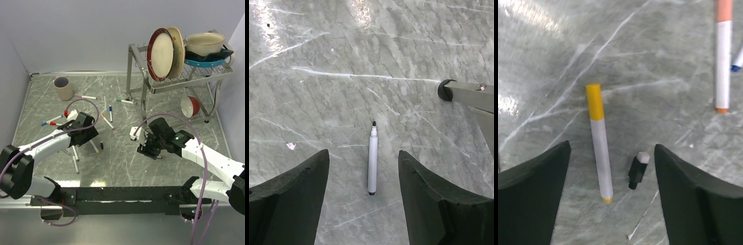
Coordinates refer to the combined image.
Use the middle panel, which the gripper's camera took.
From the end effector fingertips to the bare-tipped pen at x=372, y=157 it is 9.2 cm.
